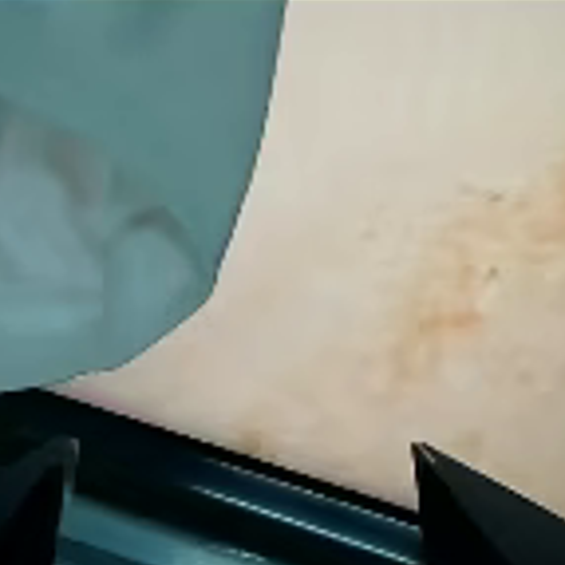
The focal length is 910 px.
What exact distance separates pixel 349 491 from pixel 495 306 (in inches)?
2.62

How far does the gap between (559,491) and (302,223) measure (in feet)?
0.338

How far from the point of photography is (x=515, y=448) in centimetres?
25.1

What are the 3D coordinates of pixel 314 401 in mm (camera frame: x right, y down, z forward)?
(9, 34, 258)

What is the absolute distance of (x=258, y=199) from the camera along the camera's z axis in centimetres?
25.5

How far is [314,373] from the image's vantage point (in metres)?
0.257

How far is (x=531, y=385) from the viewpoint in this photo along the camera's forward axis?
0.819 ft

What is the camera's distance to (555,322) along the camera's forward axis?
24.7 centimetres

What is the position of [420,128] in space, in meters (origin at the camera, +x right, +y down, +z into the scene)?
(0.036, -0.040, 0.247)

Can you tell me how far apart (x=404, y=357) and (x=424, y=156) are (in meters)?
0.055

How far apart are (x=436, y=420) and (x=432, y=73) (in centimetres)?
9.3

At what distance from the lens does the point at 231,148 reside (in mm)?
250

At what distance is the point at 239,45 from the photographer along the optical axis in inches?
9.67

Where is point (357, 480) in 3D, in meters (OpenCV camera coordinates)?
(0.022, 0.057, 0.258)

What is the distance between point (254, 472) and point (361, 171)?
0.090 m

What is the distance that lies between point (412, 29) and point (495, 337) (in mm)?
84

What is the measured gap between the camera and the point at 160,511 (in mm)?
262

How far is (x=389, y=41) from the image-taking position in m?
0.246
